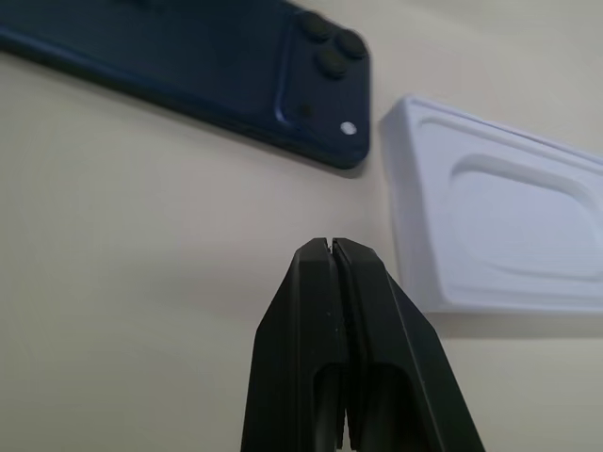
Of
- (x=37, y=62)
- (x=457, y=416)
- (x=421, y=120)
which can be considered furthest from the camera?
(x=421, y=120)

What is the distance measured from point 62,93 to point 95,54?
18mm

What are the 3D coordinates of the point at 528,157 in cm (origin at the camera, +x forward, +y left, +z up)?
(19.1, -12.0, 3.5)

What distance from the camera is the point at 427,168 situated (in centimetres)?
15.8

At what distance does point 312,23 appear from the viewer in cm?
17.0

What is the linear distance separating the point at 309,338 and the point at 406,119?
132mm

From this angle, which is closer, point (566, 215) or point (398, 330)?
point (398, 330)

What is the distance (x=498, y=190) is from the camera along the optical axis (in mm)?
183

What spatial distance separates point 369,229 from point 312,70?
0.246ft

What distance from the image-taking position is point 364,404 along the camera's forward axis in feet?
0.199

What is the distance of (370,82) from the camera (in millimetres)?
175

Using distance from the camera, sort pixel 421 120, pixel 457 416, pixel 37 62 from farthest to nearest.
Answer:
pixel 421 120 > pixel 37 62 > pixel 457 416

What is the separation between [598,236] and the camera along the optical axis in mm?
201

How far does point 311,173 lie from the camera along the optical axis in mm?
149

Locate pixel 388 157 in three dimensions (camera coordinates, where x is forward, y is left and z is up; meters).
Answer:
(0.169, -0.042, 0.031)

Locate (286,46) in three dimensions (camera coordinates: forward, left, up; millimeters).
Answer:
(163, 4, 79)

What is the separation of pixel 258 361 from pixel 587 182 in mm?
227

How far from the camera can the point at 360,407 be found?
0.200 feet

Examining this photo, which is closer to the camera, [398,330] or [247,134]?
[398,330]

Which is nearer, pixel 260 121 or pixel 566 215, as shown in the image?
pixel 260 121

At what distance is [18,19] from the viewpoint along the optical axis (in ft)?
0.387

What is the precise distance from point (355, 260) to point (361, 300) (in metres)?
0.012
